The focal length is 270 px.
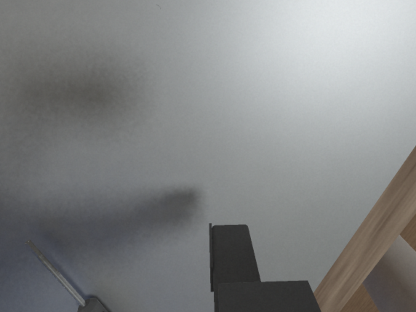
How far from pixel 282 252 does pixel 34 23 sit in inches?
6.64

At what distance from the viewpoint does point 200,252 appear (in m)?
0.16

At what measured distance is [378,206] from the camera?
147 millimetres

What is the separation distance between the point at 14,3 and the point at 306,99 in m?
0.13

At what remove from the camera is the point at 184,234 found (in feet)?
0.52

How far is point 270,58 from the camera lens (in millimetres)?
120

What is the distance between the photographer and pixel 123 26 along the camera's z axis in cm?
11.7

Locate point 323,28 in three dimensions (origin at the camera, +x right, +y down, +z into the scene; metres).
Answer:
(0.049, -0.054, 0.115)

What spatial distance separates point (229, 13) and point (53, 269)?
6.51 inches

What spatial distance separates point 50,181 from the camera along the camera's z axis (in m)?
0.15

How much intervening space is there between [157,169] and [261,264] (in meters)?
0.09

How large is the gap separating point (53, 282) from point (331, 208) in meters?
0.17

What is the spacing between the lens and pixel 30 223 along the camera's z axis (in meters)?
0.16

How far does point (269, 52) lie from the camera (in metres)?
0.12

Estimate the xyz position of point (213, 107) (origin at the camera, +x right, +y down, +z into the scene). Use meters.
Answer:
(0.003, -0.023, 0.129)

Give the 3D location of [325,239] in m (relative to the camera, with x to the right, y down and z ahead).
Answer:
(0.068, 0.048, 0.156)

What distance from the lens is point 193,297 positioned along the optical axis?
0.578 ft

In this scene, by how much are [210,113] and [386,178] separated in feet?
0.32
